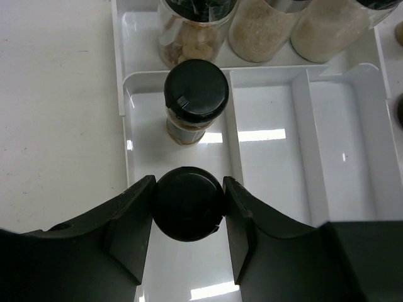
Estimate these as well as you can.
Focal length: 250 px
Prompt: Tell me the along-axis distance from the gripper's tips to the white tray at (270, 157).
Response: 3.2in

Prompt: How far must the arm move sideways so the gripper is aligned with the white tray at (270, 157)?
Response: 3.3in to the right

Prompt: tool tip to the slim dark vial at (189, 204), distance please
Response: 0.9in

